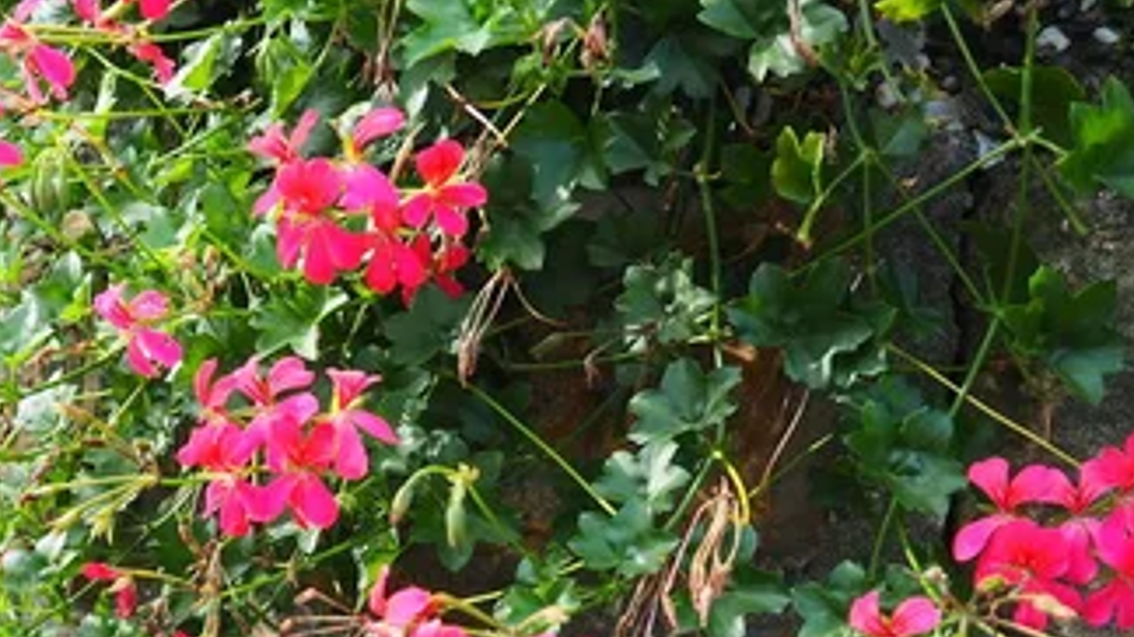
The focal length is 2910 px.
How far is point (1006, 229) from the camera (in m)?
1.152
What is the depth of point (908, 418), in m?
1.142
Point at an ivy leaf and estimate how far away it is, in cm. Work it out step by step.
Location: (806, 320)
Endpoints: (743, 299), (869, 341)
Size in pixels = √((869 − 743)² + (341 − 299)²) = 133 px
Real size ≈ 5.3 cm
Distance = focal length × real size ÷ size in pixels = 2910 × 5.3 ÷ 133 = 116.0 cm
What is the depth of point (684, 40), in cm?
116.2
